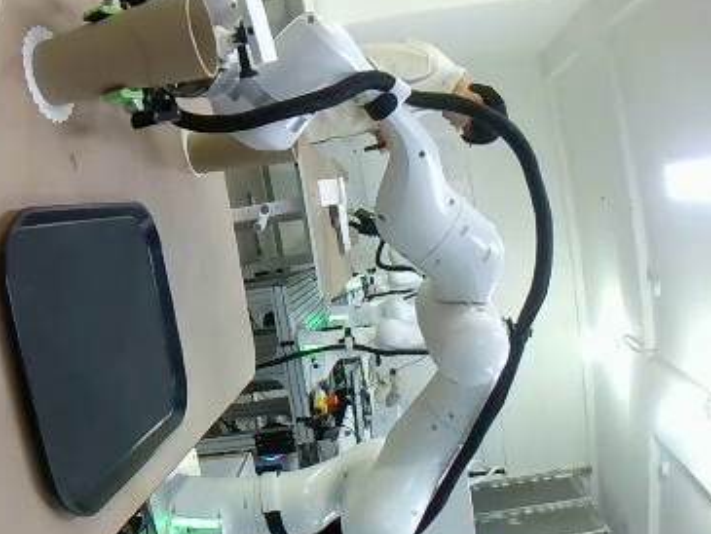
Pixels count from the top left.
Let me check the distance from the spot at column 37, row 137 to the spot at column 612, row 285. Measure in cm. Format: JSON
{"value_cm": 463}
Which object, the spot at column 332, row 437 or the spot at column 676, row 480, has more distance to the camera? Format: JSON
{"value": "spot at column 676, row 480"}
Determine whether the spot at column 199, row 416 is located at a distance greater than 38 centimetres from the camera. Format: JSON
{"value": true}
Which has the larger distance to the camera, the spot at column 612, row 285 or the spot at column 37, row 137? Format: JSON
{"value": "spot at column 612, row 285"}
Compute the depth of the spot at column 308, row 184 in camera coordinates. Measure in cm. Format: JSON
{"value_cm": 243}
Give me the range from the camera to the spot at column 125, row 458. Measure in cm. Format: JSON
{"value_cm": 65}
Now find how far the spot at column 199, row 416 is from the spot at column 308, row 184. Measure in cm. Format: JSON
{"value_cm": 161}
